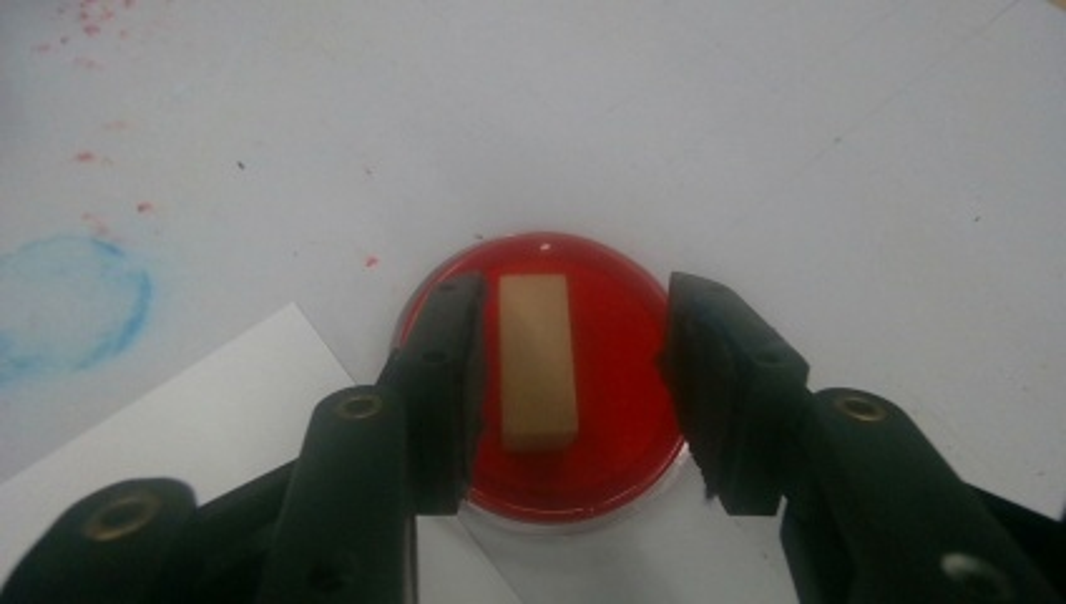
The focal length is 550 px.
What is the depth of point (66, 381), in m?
0.141
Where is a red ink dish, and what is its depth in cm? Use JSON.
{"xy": [614, 416], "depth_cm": 13.3}
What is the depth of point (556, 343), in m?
0.119
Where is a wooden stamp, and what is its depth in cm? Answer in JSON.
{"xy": [539, 363], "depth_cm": 11.8}
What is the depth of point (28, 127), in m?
0.175
